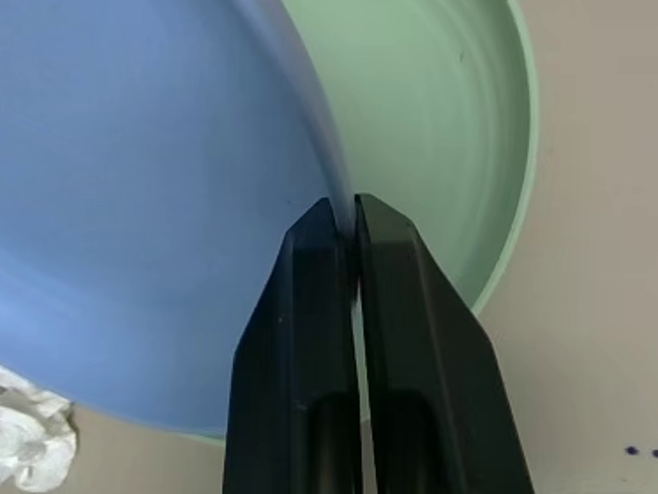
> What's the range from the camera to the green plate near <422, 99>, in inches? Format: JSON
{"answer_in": 8.6}
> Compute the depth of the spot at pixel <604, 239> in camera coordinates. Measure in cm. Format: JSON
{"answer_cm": 19.5}
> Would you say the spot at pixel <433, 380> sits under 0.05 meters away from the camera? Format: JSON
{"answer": false}
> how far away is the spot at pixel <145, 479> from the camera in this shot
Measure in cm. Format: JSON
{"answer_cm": 25.6}
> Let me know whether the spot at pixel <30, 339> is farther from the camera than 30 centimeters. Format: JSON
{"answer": false}
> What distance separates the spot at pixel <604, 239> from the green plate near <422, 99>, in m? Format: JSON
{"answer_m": 0.068}
